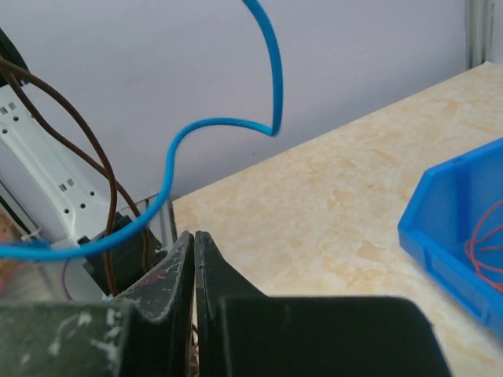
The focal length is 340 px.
the blue bin seen at <489, 174> ahead of fingertips along the approach axis: 148 millimeters
L/R of the blue bin seen at <489, 174> w.r.t. gripper: right
